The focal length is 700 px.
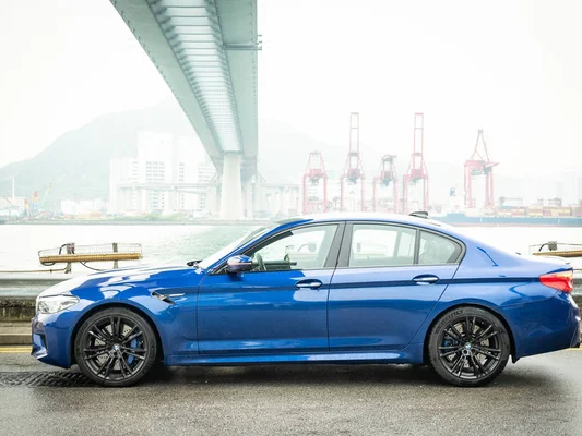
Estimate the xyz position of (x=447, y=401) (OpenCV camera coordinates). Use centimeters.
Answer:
(116, 136, 514)

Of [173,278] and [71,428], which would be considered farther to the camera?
[173,278]

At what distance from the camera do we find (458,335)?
552 centimetres

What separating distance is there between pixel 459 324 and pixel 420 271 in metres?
0.53

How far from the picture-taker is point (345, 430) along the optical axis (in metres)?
4.42

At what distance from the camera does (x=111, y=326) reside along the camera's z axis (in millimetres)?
5505

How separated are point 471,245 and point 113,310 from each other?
2927 millimetres

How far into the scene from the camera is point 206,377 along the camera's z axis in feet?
19.6

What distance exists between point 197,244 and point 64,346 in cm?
6873

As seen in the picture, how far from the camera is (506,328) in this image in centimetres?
557

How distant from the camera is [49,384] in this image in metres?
5.71

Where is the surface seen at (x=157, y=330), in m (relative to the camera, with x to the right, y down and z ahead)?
(-1.05, 0.89, 5.51)

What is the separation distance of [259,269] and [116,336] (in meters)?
1.24

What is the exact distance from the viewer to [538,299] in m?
5.54

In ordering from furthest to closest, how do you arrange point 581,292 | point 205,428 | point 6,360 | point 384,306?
point 581,292, point 6,360, point 384,306, point 205,428

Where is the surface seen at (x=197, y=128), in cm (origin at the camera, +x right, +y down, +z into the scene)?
(-761, -730, 5647)

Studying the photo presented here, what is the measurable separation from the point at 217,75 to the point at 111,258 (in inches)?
958

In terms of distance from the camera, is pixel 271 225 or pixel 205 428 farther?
pixel 271 225

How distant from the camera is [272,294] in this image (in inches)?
214

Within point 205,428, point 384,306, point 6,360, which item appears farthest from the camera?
point 6,360

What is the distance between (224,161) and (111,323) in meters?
67.8

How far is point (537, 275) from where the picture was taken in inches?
220
